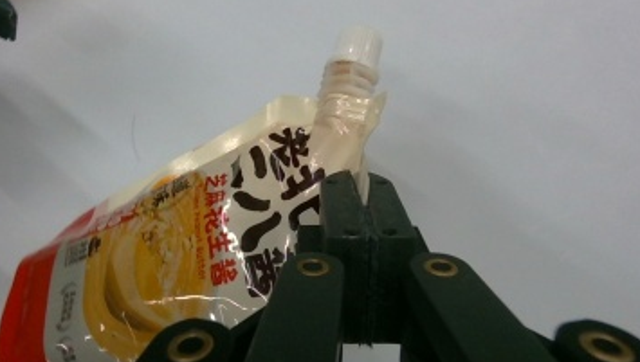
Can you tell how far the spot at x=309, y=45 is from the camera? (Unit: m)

0.226 m

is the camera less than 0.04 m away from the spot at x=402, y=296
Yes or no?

no

